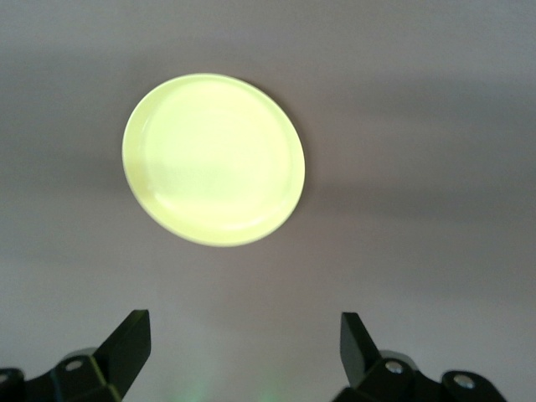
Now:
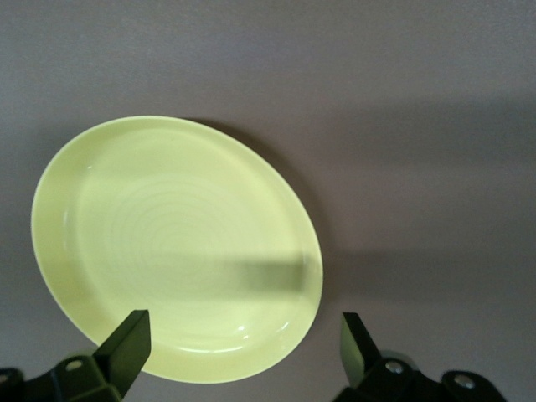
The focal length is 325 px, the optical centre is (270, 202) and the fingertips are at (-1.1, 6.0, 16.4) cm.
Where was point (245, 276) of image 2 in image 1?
[251, 186]
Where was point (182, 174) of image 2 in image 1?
[226, 111]
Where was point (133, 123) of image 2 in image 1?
[204, 78]
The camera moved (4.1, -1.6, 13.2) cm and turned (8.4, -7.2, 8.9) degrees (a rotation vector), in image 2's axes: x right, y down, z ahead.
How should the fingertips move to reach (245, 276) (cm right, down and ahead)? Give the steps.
In image 1: (251, 186)
Lens distortion: small
Without the rotation = (251, 186) rotated by (-8.4, 7.2, -8.9) degrees = (293, 234)
Shift in x = 293 - 245 = 48 px
Pixels from centre = 293 - 270 = 23 px
Depth = (focal length * move right - pixels from centre * move ahead) / shift = (325 * 4.1 - 23 * 13.2) / 48 = (1332.5 - 303.6) / 48 = 1028.9 / 48 = 21.4 cm
Right of the camera = (x - centre x) * depth / focal length = (245 - 270) * 21.4 / 325 = -1.6 cm
Down from the camera = (y - centre y) * depth / focal length = (276 - 202) * 21.4 / 325 = 4.9 cm
From the fingertips = (right, down, depth) - fingertips = (-1.6, 4.9, 21.4) - (-1.1, 6.0, 16.4) = (-0.5, -1.1, 5.0) cm
Between the fingers? no
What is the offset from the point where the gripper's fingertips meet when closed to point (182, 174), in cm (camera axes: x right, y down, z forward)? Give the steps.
In image 1: (226, 111)
Lens distortion: small
Without the rotation = (226, 111) rotated by (-8.4, 7.2, -8.9) degrees = (258, 166)
Shift in x = 258 - 182 = 76 px
Pixels from centre = 258 - 270 = -12 px
Depth = (focal length * move right - pixels from centre * move ahead) / shift = (325 * 4.1 - (-12) * 13.2) / 76 = (1332.5 - (-158.4)) / 76 = 1490.9 / 76 = 19.6 cm
Right of the camera = (x - centre x) * depth / focal length = (182 - 270) * 19.6 / 325 = -5.3 cm
Down from the camera = (y - centre y) * depth / focal length = (174 - 202) * 19.6 / 325 = -1.7 cm
From the fingertips = (right, down, depth) - fingertips = (-5.3, -1.7, 19.6) - (-1.1, 6.0, 16.4) = (-4.2, -7.7, 3.2) cm
Between the fingers? no
